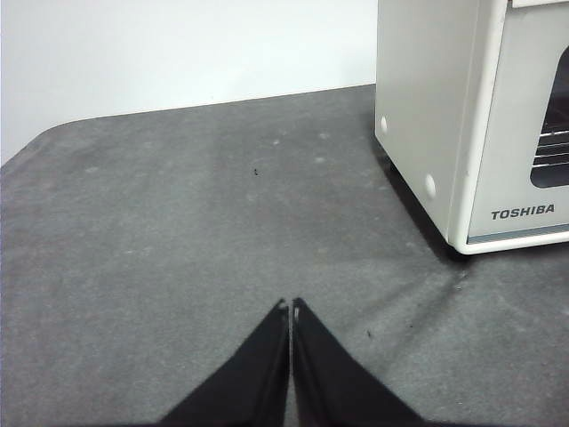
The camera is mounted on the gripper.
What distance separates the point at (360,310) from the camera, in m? 0.273 m
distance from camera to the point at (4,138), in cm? 69.2 cm
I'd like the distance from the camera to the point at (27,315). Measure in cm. 30.2 cm
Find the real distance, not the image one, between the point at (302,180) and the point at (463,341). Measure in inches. 9.5 in
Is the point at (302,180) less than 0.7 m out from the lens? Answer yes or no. yes
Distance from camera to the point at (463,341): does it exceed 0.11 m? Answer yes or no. yes
